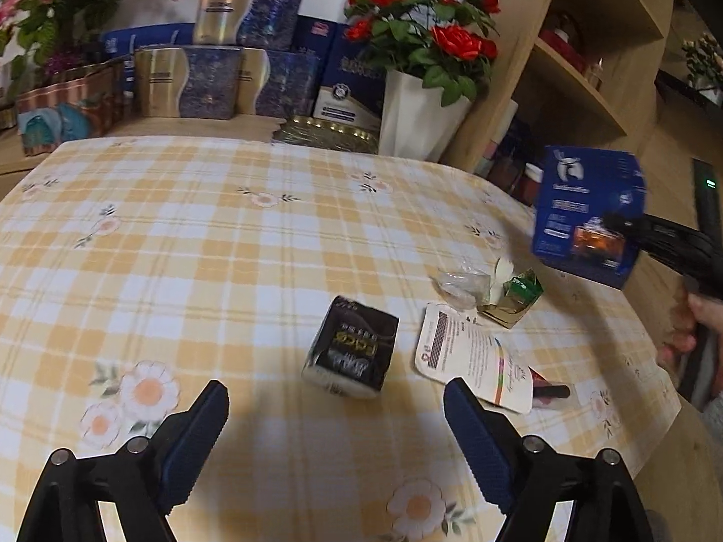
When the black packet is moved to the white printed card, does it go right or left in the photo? Right
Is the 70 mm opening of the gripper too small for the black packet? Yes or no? No
